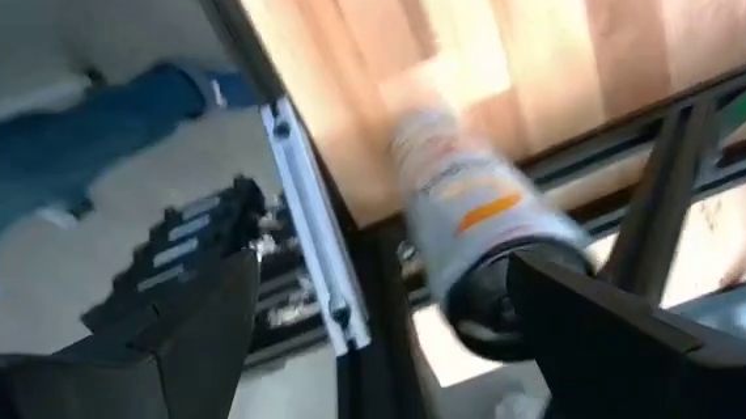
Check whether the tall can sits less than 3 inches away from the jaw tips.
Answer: yes
